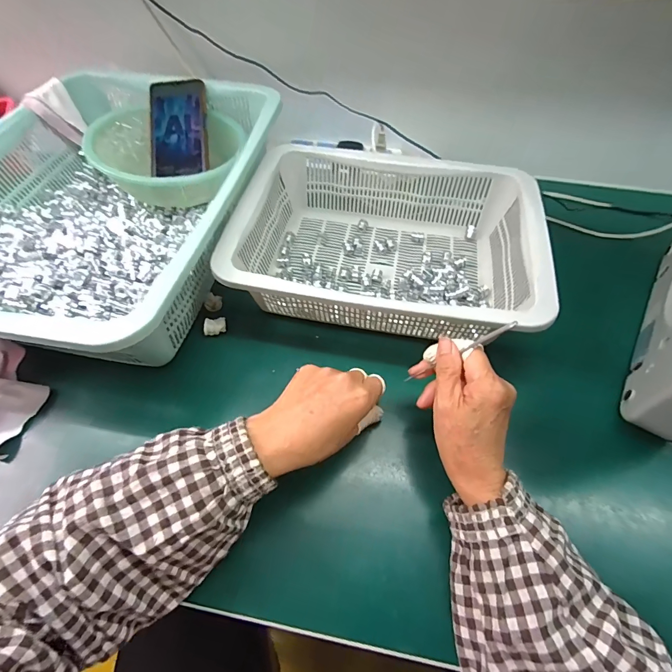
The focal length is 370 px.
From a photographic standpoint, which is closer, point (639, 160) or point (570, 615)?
point (570, 615)

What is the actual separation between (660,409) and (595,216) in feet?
0.95

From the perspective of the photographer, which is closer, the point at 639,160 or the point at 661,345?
the point at 661,345

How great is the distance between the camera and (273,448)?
0.870 feet

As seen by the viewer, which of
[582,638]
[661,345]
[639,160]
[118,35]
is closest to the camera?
[582,638]

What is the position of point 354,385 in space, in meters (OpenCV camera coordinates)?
(0.015, 0.040, 0.297)

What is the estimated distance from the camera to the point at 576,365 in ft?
1.60

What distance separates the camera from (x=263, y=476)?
0.847ft

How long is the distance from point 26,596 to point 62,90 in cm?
59.6

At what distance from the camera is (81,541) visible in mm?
227

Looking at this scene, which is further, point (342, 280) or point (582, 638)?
point (342, 280)

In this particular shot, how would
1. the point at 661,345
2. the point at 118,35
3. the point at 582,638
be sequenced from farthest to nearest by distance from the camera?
the point at 118,35 → the point at 661,345 → the point at 582,638

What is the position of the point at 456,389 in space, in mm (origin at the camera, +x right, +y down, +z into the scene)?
(93, 41, 284)

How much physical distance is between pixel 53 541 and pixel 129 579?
0.06 metres

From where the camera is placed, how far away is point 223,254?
0.37 m

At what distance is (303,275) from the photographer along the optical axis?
453 mm

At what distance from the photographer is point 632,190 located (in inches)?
19.61

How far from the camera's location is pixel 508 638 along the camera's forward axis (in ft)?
0.76

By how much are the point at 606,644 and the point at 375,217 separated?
0.48m

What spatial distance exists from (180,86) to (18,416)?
45.5 cm

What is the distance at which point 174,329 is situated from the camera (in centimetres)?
37.0

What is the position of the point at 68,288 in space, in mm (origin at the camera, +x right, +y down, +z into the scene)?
(-244, -44, 337)

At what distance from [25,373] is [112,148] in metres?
0.34
